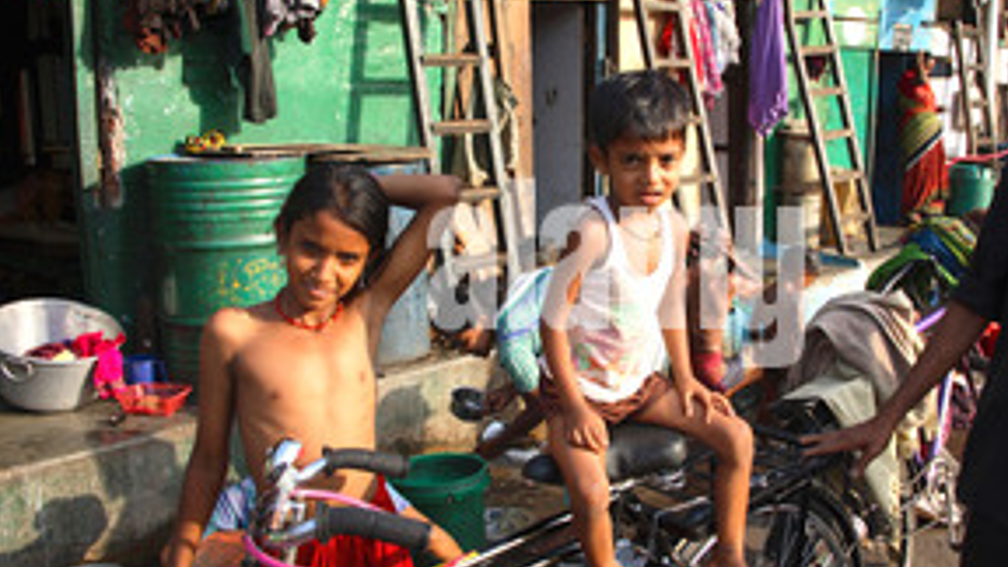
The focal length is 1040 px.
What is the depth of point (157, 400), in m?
4.988
